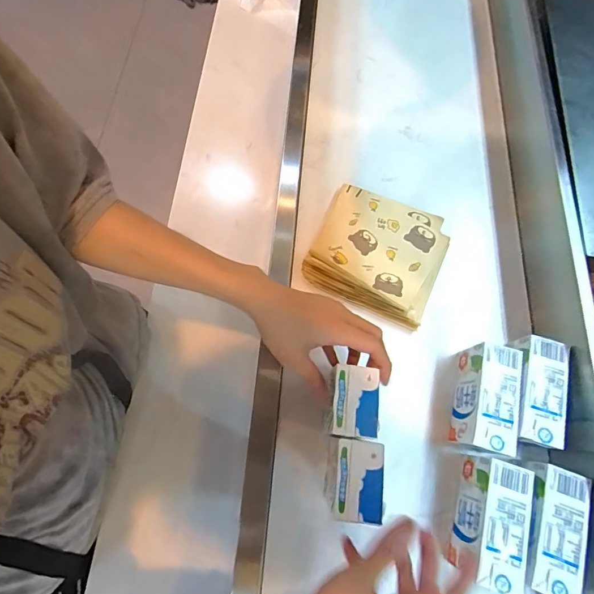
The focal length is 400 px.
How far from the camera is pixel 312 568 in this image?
433mm

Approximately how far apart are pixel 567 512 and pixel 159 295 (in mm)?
572

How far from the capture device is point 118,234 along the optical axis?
14.52 inches

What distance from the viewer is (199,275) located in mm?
388

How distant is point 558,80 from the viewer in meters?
0.55

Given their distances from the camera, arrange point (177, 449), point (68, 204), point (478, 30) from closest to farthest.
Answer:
point (68, 204) < point (177, 449) < point (478, 30)

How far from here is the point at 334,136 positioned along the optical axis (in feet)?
2.03

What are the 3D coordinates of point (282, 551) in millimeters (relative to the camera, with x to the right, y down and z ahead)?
(-16, 268, 439)

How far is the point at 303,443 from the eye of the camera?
46.1 cm

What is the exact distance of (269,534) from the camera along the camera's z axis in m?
0.45

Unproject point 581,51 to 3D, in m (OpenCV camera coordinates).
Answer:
(0.423, -0.367, 0.591)

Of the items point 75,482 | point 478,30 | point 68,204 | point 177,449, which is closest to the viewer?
point 68,204

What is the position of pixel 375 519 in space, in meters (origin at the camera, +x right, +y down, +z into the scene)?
(0.065, 0.186, 0.350)

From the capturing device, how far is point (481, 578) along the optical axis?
1.232 ft

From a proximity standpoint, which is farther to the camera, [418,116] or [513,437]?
[418,116]

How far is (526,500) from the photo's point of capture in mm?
393

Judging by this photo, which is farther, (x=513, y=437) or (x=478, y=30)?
(x=478, y=30)

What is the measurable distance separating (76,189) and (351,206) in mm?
337

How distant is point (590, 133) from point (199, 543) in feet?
2.47

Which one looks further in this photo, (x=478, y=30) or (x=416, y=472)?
(x=478, y=30)

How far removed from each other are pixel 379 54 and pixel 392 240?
35.2 centimetres

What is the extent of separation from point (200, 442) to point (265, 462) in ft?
1.22

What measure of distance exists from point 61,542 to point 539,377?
555mm
